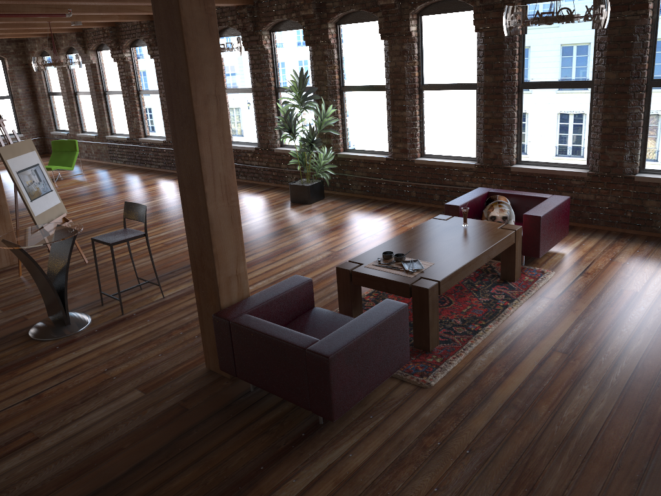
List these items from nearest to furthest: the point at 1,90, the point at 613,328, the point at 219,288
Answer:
1. the point at 219,288
2. the point at 613,328
3. the point at 1,90

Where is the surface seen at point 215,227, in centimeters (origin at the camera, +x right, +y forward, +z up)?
(-80, 398, -4)

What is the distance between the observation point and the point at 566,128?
705 centimetres

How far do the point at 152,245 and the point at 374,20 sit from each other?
4525 mm

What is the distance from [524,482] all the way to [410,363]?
1326 mm

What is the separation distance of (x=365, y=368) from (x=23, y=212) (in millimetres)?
8371

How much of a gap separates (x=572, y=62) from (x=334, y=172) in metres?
3.84

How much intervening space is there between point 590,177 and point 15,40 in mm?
14917

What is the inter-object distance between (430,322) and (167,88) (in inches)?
100

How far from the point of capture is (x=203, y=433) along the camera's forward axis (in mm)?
3679

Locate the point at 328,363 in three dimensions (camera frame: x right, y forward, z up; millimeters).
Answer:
(-13, 3331, -825)

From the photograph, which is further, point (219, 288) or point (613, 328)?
point (613, 328)

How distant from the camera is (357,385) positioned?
3592mm

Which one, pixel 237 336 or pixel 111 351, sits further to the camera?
pixel 111 351

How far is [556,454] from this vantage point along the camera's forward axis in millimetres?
3267

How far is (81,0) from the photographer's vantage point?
7.41 metres

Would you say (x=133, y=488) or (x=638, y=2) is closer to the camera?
(x=133, y=488)

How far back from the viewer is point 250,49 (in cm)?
997

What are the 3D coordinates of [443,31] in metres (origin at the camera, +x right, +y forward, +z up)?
(1.54, 7.77, 2.58)

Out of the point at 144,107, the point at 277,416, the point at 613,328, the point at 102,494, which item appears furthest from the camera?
the point at 144,107

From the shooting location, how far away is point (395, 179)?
8718mm

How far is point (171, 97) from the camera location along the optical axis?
382 cm

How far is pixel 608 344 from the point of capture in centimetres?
437
